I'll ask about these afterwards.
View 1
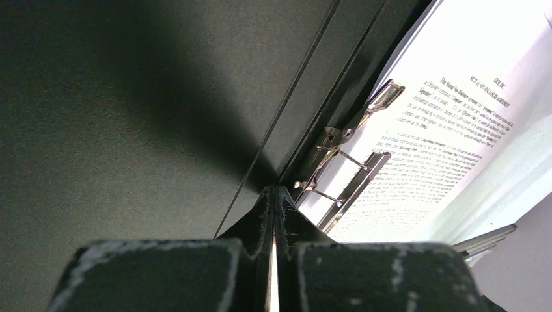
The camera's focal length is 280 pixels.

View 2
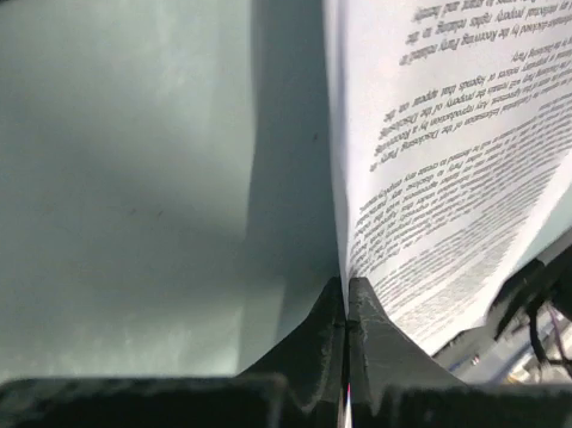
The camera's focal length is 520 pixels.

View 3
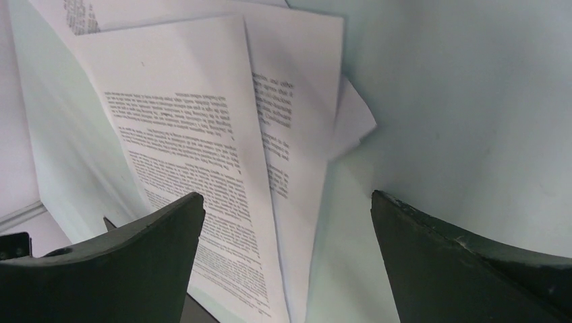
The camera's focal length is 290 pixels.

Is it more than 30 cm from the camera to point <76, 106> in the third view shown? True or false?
true
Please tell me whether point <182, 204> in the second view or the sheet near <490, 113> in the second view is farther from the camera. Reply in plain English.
The sheet near <490, 113> in the second view is deeper.
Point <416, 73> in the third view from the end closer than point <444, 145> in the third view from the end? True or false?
true
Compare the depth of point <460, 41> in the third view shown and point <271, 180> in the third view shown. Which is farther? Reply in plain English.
My answer is point <271, 180> in the third view shown.
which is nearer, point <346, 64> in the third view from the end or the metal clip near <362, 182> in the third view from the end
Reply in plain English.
It looks like point <346, 64> in the third view from the end is nearer.
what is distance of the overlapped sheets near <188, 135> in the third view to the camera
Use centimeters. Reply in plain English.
About 23.5 cm from the camera.
